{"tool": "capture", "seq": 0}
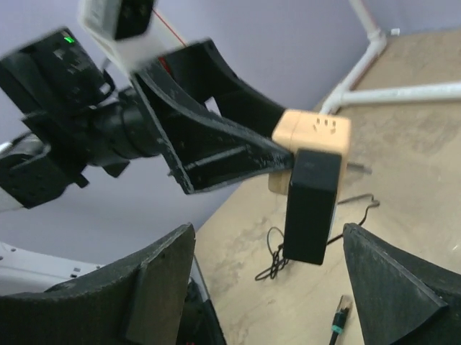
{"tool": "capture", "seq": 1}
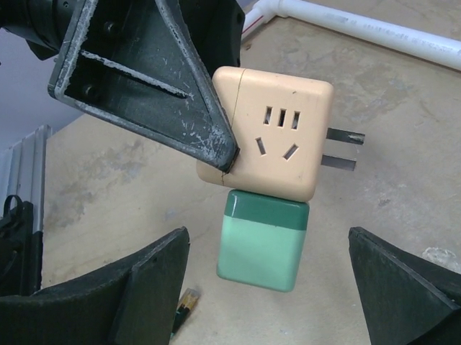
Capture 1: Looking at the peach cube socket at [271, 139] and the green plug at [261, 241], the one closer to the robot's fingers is the green plug.
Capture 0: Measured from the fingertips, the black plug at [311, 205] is 0.055 metres away.
